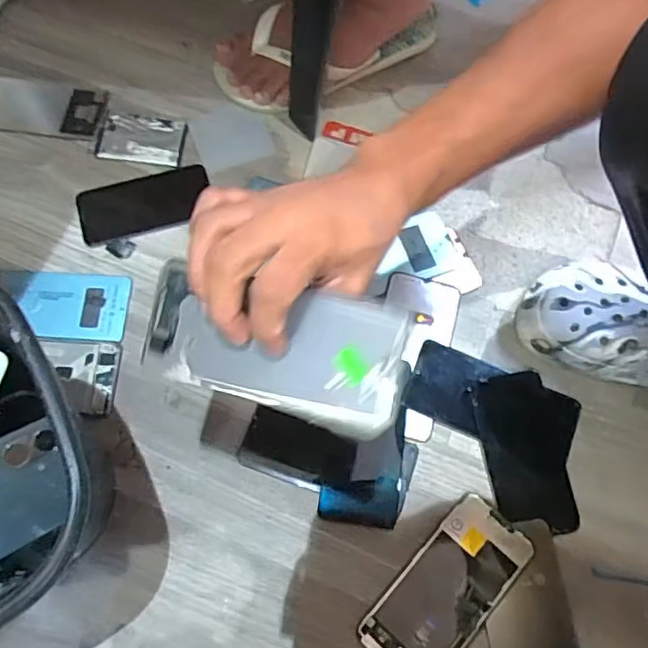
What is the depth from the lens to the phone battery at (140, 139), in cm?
64.0
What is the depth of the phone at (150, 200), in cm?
61.5
